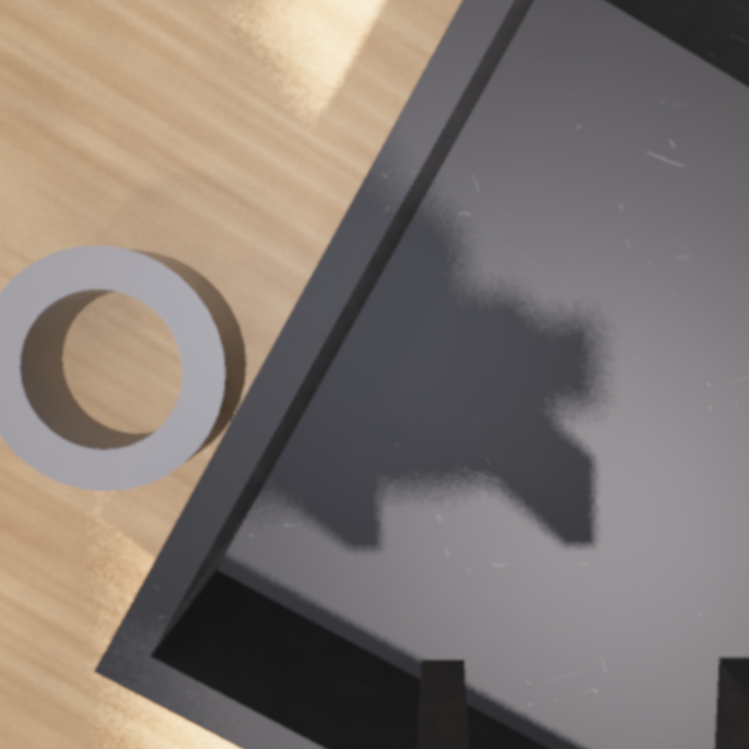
Input: Should the TCP slide left or right to align with the roll of tape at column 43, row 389?
Output: left
Input: Quick sanity check: is the tray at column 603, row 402 closer than 1 inch to the end effector tips? (Y/N)
Output: N
Input: the surface at column 80, row 536 less than 3 inches from the end effector fingertips
(Y/N)
Output: N
Input: If the jaws kept going straight ahead, would they pass within 2 inches of the surface at column 611, row 215? (Y/N)
Output: N
